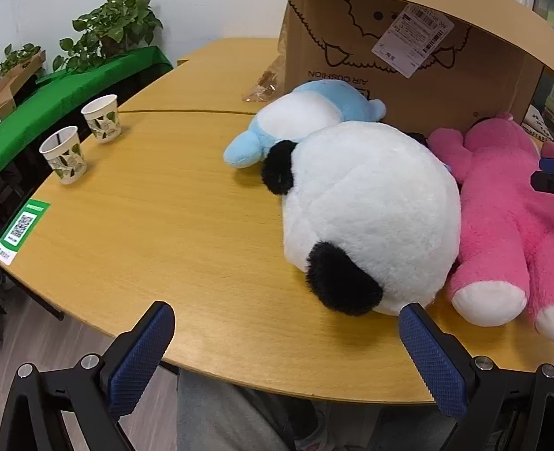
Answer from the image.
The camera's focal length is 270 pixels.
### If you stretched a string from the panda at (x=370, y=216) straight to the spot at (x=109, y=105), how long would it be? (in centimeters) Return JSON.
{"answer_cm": 42.4}

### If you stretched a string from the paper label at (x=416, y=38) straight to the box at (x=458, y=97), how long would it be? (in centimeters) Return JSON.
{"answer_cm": 12.0}

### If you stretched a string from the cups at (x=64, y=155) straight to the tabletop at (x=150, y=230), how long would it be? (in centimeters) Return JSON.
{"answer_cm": 19.8}

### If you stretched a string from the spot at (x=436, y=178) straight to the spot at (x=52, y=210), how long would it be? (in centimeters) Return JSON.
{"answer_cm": 43.9}

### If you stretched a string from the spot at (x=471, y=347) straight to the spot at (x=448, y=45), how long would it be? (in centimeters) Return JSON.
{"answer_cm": 39.1}

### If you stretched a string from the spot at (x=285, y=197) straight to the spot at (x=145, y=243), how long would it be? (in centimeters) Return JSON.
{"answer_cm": 15.7}

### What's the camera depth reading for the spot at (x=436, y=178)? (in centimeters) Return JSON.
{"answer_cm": 15.7}

